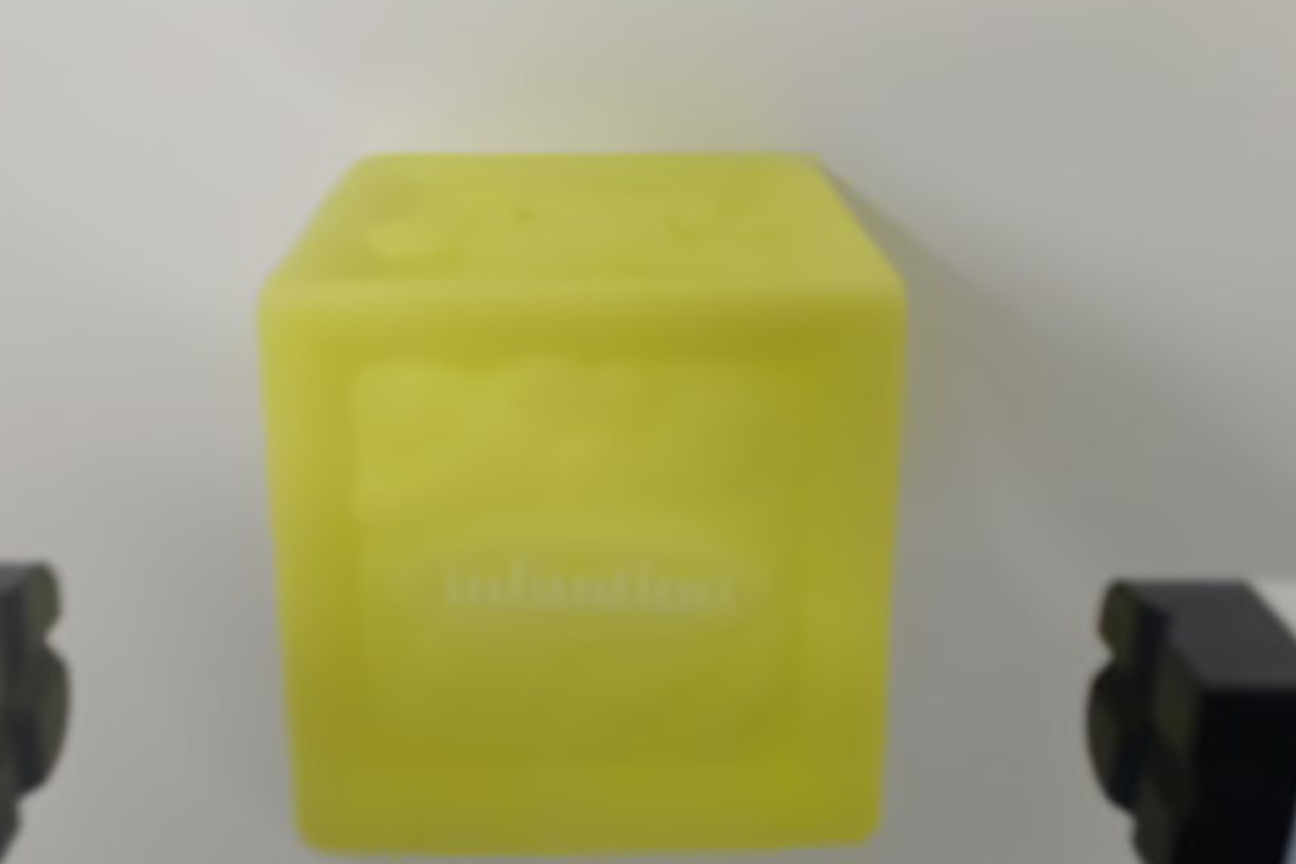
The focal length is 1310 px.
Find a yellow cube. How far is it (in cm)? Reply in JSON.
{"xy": [584, 394], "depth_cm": 11.4}
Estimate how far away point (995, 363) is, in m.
0.167
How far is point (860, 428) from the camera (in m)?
0.113
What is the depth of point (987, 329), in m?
0.165
